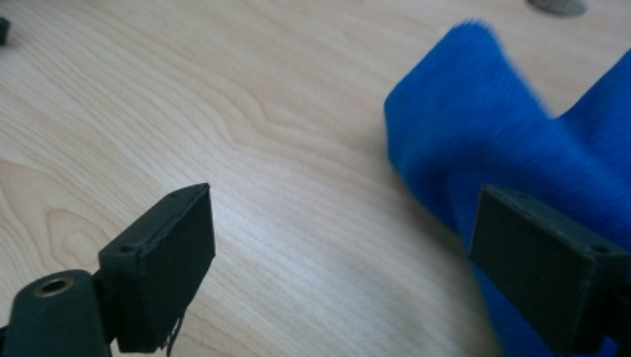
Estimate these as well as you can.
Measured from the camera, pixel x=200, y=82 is 23 cm away.
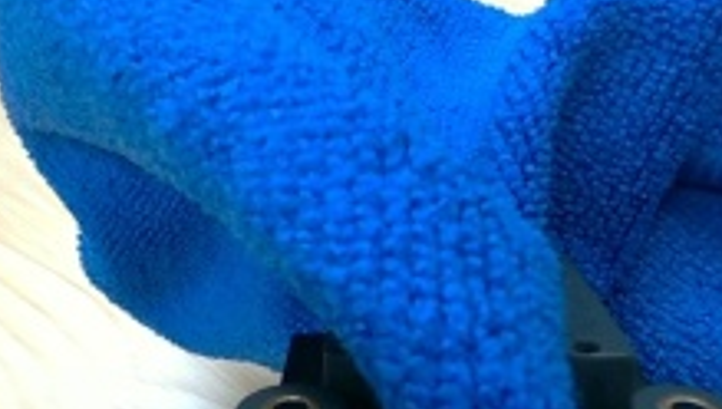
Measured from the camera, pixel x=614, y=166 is 10 cm away.
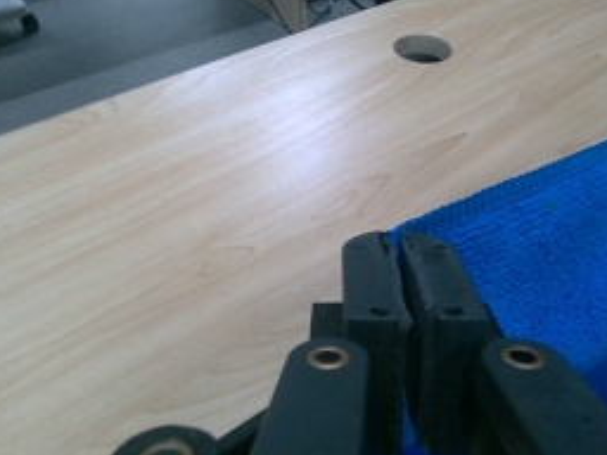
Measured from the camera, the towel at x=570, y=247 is 14 cm away.
